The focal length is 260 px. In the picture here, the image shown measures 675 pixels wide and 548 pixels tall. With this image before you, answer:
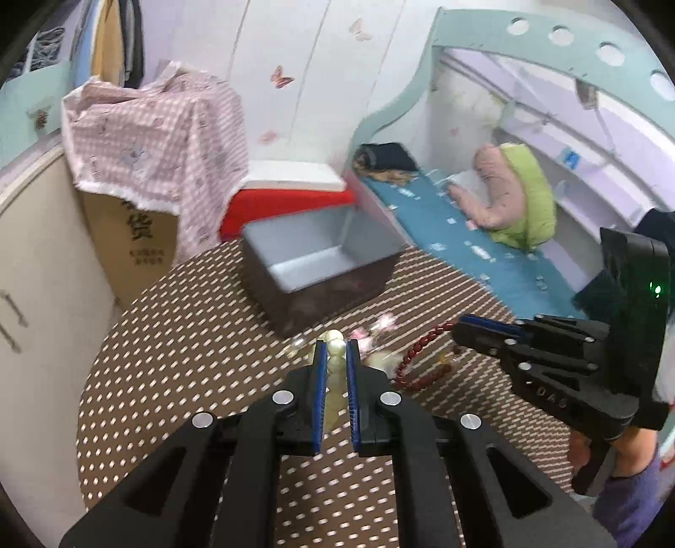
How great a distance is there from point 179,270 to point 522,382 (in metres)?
0.329

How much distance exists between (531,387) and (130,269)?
3.645ft

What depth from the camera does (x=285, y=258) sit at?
1.003 feet

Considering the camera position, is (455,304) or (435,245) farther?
(435,245)

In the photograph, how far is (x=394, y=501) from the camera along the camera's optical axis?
14.9 cm

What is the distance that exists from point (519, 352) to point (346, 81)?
155.1 cm

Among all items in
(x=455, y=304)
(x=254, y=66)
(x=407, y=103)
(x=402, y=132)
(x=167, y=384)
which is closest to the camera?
(x=167, y=384)

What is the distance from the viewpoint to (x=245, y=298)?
261 mm

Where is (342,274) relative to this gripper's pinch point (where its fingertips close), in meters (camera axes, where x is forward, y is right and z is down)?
(0.091, 0.004, -0.042)

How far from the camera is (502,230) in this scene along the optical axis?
1.262m

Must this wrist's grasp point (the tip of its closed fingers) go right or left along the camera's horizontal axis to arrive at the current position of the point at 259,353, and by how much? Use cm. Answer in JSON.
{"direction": "left", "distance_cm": 7.1}

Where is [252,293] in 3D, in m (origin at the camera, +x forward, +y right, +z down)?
(0.265, -0.091, 0.011)

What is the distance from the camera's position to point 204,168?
2.016 feet

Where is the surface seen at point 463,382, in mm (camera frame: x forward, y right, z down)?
(247, 135, 109)

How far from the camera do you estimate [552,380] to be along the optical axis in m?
0.094

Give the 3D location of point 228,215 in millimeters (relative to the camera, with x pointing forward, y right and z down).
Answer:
(1154, -534, -325)

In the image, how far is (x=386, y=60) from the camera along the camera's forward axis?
107.9 cm

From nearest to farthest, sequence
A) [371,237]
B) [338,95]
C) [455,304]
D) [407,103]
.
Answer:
[371,237] → [455,304] → [338,95] → [407,103]

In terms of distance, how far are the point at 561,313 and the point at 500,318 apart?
3.555 feet

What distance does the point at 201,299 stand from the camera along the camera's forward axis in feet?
0.801

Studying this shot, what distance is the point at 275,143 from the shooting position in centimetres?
131.1

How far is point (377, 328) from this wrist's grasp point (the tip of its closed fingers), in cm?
14.4

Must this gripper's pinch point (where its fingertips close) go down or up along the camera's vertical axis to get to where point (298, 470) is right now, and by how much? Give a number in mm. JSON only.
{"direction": "down", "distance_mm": 106}

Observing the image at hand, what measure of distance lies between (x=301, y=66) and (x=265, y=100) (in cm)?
27.1

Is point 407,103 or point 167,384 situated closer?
point 167,384

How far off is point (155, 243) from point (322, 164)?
3.558 ft

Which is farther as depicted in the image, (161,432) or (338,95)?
(338,95)
